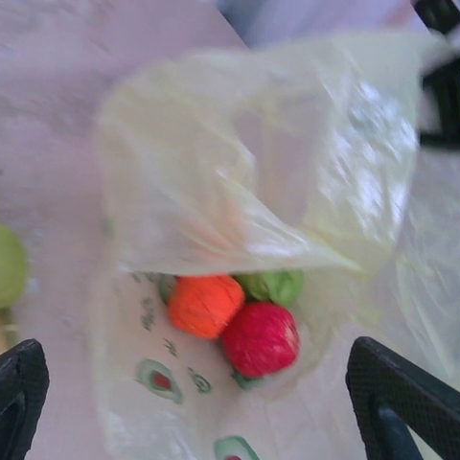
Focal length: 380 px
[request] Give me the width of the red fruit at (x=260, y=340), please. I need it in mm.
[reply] 64
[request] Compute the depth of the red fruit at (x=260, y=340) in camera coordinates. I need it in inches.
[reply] 11.9
